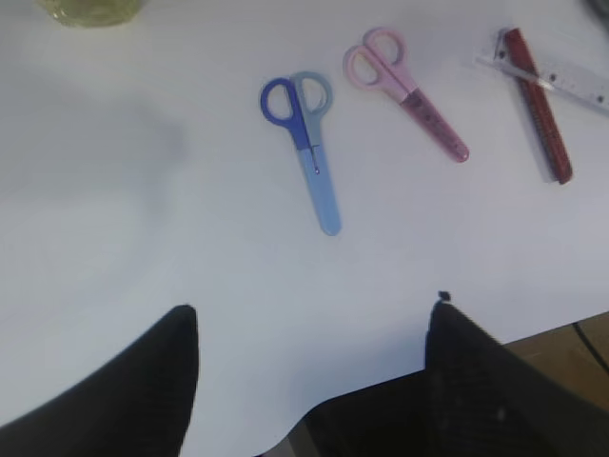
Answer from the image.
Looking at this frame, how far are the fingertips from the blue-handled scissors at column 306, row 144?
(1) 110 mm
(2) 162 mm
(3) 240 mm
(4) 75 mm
3
